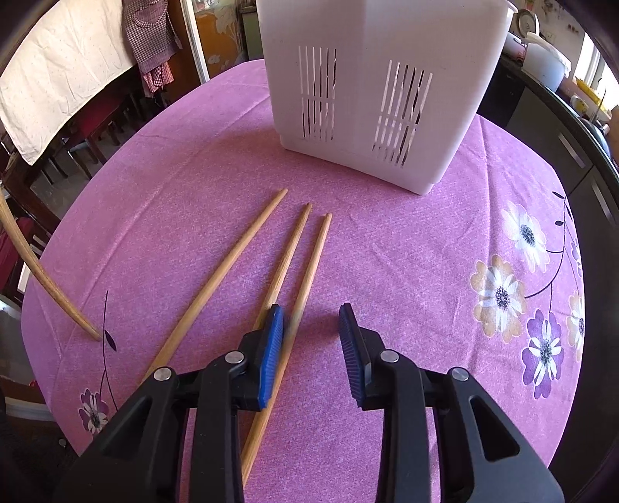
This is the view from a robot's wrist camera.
[INFO] farther of the surface at (484,404) and the white holder @ (371,77): white holder @ (371,77)
[INFO] lens-to-surface at (214,116) distance (millimetres): 226
[INFO] viewer distance to the surface at (313,258) (millimetres): 141
[INFO] the surface at (458,96) distance from lens (millimetres): 84
[INFO] camera-to-cloth @ (194,163) distance (millimetres): 188
